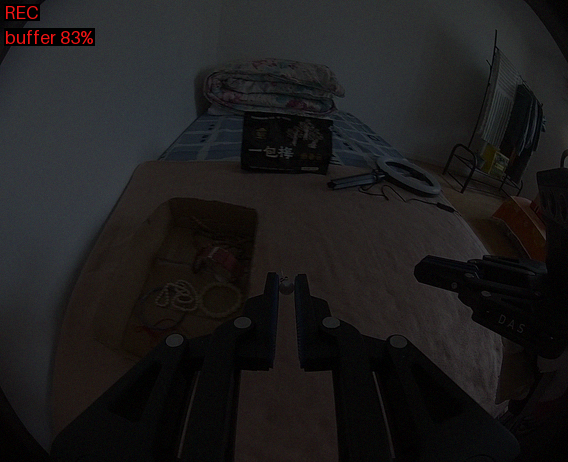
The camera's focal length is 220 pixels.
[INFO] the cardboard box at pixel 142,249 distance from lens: 27.4 cm
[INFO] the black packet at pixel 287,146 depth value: 52.7 cm
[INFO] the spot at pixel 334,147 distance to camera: 80.9 cm
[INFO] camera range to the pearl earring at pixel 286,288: 11.6 cm
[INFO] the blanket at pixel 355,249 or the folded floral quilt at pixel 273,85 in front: the blanket
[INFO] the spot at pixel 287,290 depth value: 11.6 cm
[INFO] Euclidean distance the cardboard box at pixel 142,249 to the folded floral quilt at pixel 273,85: 102.3 cm
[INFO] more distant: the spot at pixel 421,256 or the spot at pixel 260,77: the spot at pixel 260,77
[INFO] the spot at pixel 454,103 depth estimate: 141.4 cm
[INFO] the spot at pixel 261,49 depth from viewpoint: 115.2 cm
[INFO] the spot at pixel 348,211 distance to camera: 47.1 cm
